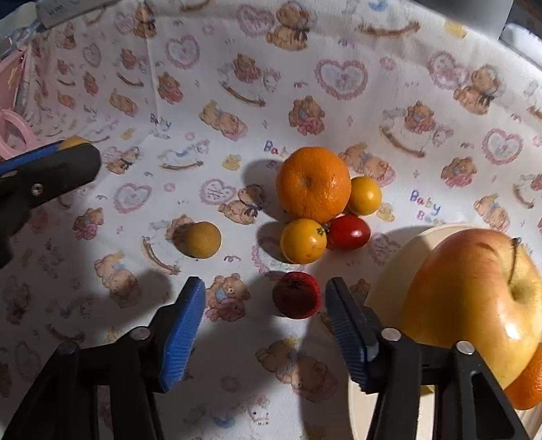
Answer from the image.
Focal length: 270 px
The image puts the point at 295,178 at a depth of 0.161 m.
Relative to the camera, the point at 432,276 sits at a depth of 0.101 m.
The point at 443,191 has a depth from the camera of 0.189 m.
